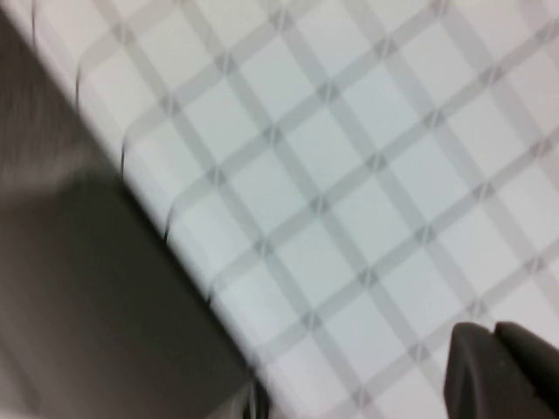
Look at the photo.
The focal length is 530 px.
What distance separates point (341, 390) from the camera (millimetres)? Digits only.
311
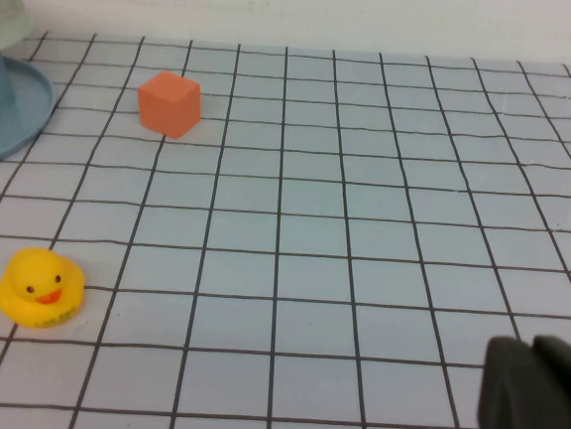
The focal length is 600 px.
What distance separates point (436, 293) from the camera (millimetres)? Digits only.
384
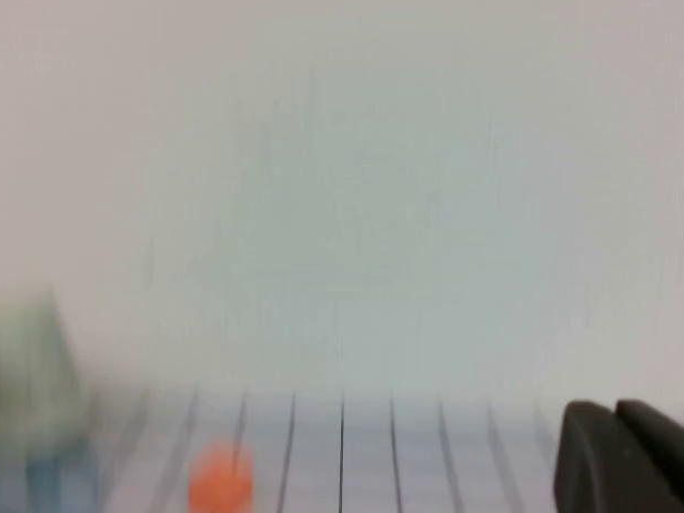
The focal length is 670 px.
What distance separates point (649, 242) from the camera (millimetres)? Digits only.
614
